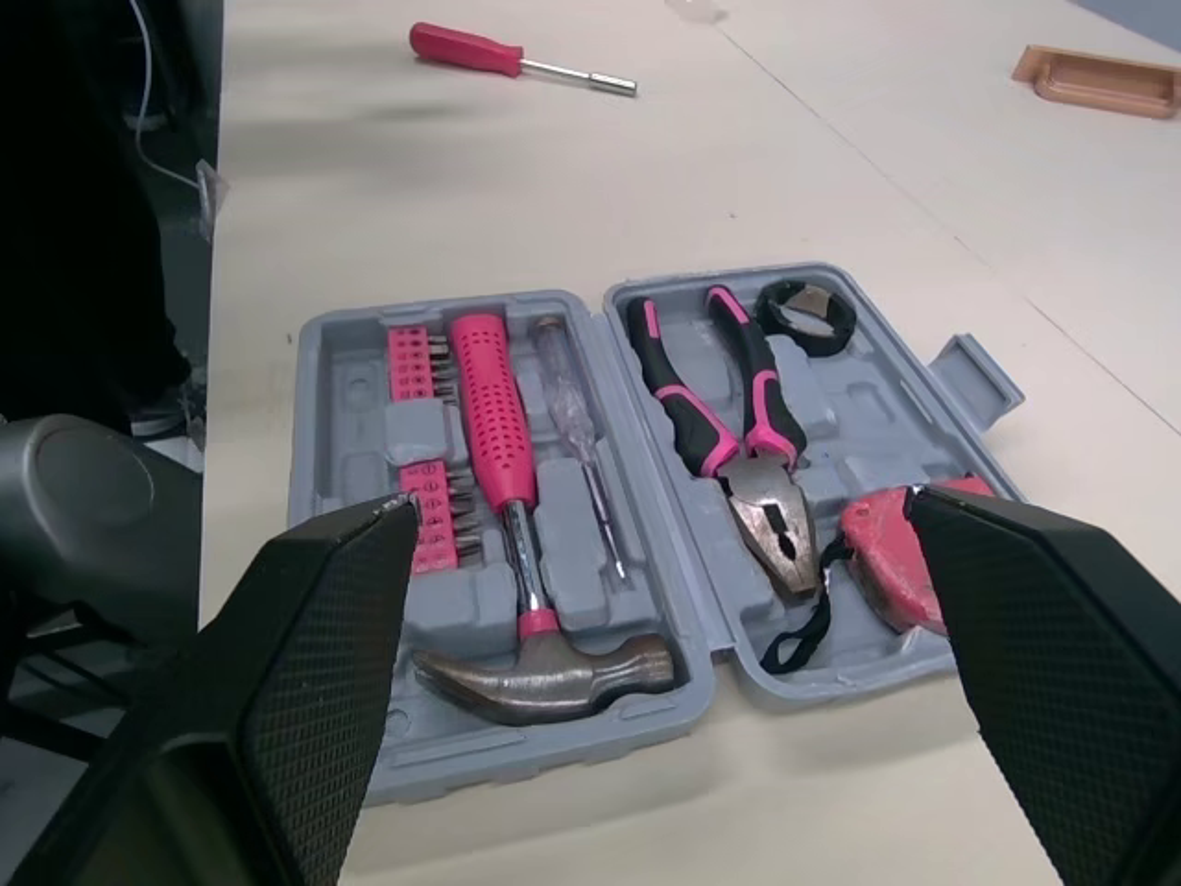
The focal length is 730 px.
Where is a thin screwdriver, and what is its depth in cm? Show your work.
Pixel: (436, 45)
Edges: (411, 37), (635, 91)
Size in the image = sqrt((635 - 411)^2 + (91 - 37)^2) = 230 px
Physical size: about 16.9 cm
Distance from the camera = focal length * physical size / size in the image = 730 * 16.9 / 230 = 53.6 cm
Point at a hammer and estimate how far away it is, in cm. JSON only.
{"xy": [556, 683], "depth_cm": 20.6}
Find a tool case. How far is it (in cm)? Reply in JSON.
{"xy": [888, 419], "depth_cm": 29.0}
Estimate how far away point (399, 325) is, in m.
0.308
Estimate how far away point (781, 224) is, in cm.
40.9
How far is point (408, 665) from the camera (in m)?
0.215
